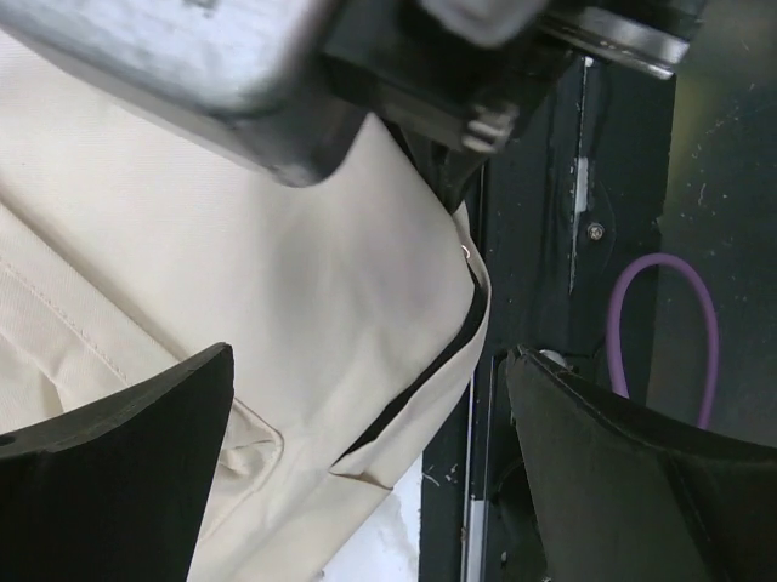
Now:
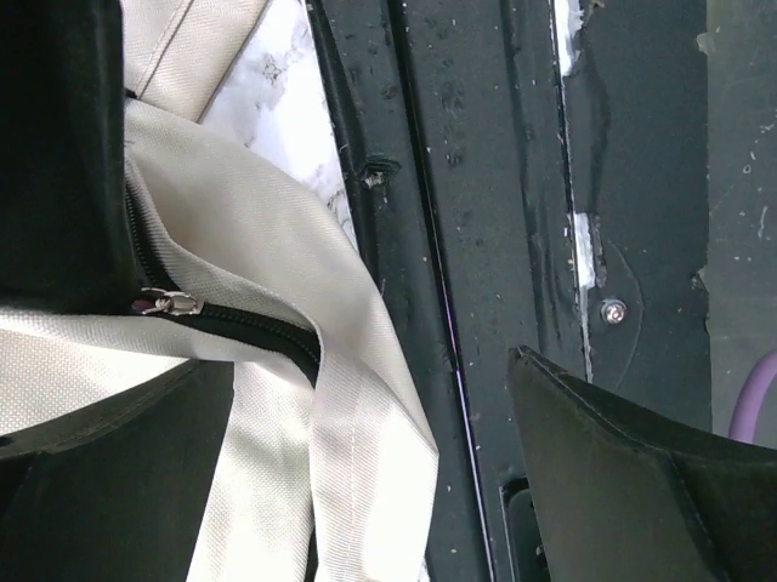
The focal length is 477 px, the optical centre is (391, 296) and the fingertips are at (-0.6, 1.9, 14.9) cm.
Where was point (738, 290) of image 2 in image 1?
[682, 238]
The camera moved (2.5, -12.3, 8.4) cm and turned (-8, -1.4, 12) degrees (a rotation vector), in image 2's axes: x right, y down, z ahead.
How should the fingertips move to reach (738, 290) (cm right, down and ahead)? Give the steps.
In image 1: (682, 238)
Lens distortion: small
Without the rotation = (682, 238) rotated by (8, 1.4, -12) degrees = (683, 103)
Parallax in y = 103 - 290 = -187 px
Pixels from centre = 103 - 296 = -193 px
Depth = (focal length * move down - pixels from centre * move ahead) / parallax = (477 * (-12.3) - (-193) * 8.4) / (-187) = (-5867.1 - (-1621.2)) / (-187) = -4245.9 / (-187) = 22.7 cm
Right of the camera: about 16.8 cm
Down from the camera: about -0.3 cm
From the fingertips = (right, down, depth) - fingertips = (16.8, -0.3, 22.7) - (-0.6, 1.9, 14.9) = (17.4, -2.2, 7.8) cm
Would the fingertips close on that exact spot? no
